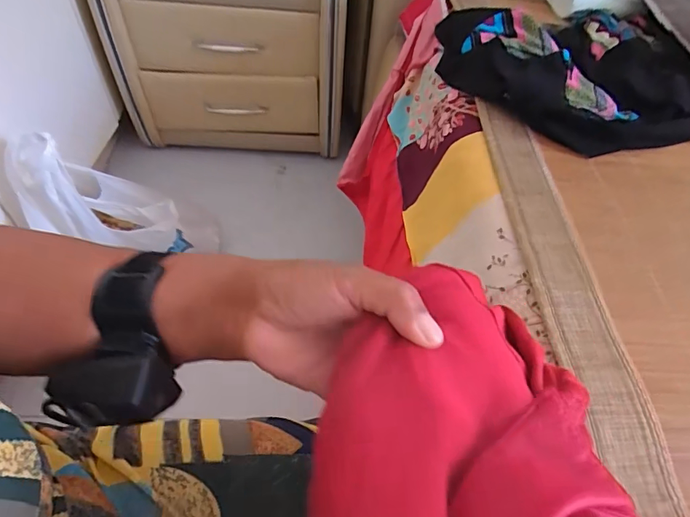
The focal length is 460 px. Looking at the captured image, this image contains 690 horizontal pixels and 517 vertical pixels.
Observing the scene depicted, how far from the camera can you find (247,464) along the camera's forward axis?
1.097 ft

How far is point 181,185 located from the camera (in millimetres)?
1232

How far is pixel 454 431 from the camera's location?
0.641ft

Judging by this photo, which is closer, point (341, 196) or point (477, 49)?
point (477, 49)

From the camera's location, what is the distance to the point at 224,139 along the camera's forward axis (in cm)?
110.7

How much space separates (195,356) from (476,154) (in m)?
0.393

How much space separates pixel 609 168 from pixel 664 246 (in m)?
0.115

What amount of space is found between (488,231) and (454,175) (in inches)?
4.54

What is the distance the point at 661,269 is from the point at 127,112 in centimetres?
109.8

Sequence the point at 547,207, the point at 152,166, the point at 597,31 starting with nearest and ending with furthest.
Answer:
the point at 547,207 < the point at 597,31 < the point at 152,166

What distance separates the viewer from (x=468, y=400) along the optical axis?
211 millimetres

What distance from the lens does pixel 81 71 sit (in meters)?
0.989

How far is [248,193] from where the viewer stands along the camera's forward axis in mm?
1245

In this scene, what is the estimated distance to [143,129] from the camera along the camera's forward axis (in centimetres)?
111.4

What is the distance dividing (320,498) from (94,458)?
0.251m

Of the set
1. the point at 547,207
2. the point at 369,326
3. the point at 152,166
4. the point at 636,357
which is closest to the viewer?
the point at 369,326

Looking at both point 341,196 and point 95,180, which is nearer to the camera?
point 95,180

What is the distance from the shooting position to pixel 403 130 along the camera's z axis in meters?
0.701

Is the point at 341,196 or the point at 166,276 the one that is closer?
the point at 166,276

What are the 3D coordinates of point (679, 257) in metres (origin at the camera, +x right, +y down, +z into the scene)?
(0.342, -0.001, 0.456)

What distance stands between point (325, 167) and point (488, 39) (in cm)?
66.0

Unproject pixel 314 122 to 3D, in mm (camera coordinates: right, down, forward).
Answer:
(-69, -314, 1063)

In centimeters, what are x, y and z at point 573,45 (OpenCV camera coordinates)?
(27.7, -25.8, 54.7)
